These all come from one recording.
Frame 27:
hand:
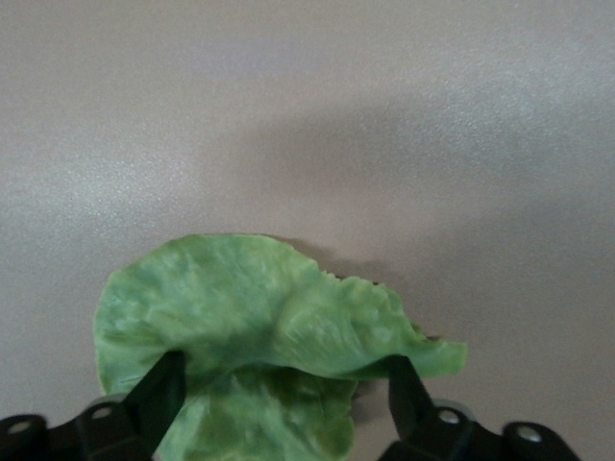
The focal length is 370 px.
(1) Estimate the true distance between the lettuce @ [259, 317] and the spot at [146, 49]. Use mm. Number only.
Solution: 105
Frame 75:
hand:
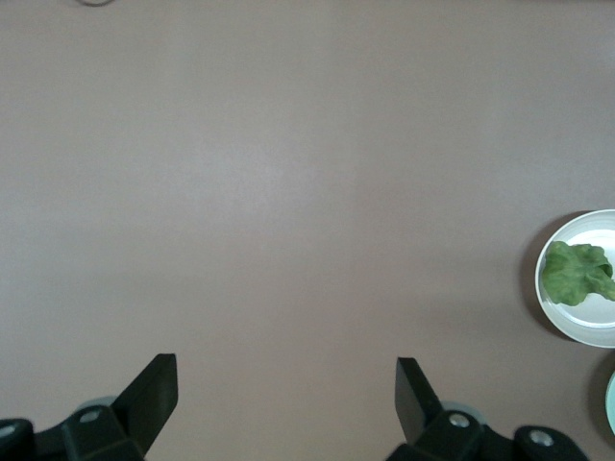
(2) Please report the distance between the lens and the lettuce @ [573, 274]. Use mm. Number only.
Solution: 523
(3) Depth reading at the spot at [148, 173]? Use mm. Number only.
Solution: 641
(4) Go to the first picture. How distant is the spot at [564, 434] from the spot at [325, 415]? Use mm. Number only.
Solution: 112
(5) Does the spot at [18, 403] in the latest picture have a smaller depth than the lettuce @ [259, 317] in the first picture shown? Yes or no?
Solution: no
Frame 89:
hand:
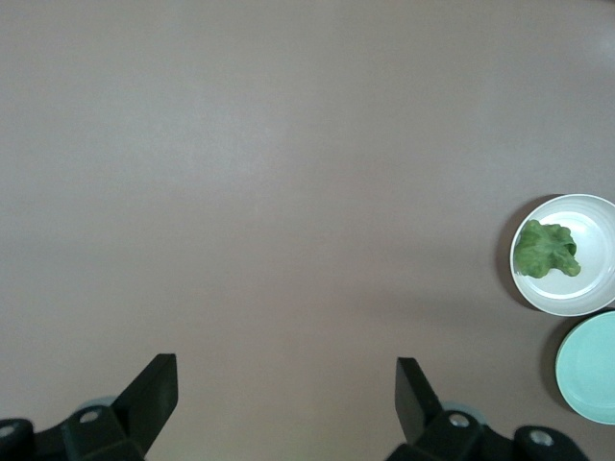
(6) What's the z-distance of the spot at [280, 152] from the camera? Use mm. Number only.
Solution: 614
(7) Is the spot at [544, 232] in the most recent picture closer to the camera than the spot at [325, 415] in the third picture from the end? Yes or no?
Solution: no
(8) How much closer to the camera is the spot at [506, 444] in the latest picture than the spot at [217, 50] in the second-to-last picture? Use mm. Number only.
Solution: 511
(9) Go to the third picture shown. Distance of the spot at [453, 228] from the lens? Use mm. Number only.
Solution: 616
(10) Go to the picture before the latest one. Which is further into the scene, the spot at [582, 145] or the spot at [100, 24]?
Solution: spot at [100, 24]
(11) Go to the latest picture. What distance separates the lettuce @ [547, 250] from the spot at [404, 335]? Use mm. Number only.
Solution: 266
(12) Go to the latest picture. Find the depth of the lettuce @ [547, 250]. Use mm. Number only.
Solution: 585
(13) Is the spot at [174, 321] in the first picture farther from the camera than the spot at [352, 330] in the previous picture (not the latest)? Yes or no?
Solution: no
